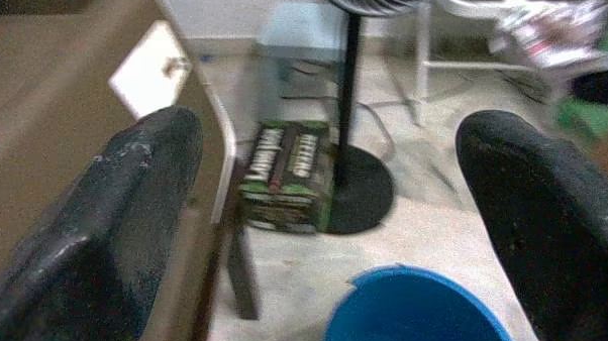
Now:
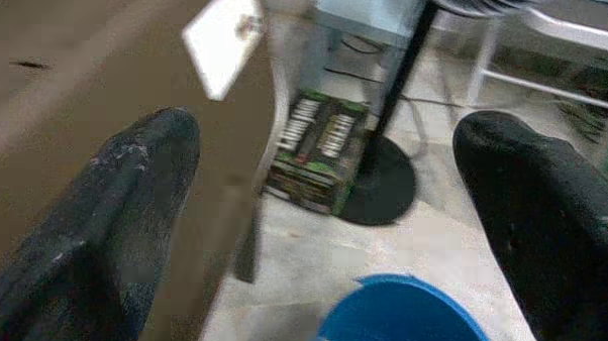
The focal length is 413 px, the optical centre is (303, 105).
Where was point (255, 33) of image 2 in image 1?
[182, 71]
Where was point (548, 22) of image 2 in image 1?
[467, 6]
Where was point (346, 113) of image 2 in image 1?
[309, 132]
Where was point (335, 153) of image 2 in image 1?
[307, 173]
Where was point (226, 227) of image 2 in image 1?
[194, 246]
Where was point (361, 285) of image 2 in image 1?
[354, 285]
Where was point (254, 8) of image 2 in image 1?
[175, 50]
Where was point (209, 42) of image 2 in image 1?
[138, 85]
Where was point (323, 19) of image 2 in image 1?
[268, 52]
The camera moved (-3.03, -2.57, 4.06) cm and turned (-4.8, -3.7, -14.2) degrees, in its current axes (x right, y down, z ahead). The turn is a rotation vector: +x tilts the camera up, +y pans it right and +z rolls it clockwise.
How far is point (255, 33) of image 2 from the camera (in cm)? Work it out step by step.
Match in image 1: (182, 71)
Lens distortion: small
Corrected for the turn = (182, 71) rotated by (4.8, 3.7, 14.2) degrees = (225, 12)
Parallax in x = 225 − 255 = -30 px
Pixels from centre = 225 − 303 = -78 px
Depth = (focal length × move right − pixels from centre × move ahead) / parallax = (413 × (-3.03) − (-78) × 4.06) / (-30) = (-1251.39 − (-316.68)) / (-30) = -934.71 / (-30) = 31.2 cm
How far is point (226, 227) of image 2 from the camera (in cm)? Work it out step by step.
Match in image 1: (194, 246)
Lens distortion: small
Corrected for the turn = (194, 246) rotated by (4.8, 3.7, 14.2) degrees = (198, 180)
Parallax in y = 180 − 227 = -47 px
Pixels from centre = 180 − 105 = 75 px
Depth = (focal length × move down − pixels from centre × move ahead) / parallax = (413 × (-2.57) − 75 × 4.06) / (-47) = (-1061.41 − 304.5) / (-47) = -1365.91 / (-47) = 29.1 cm
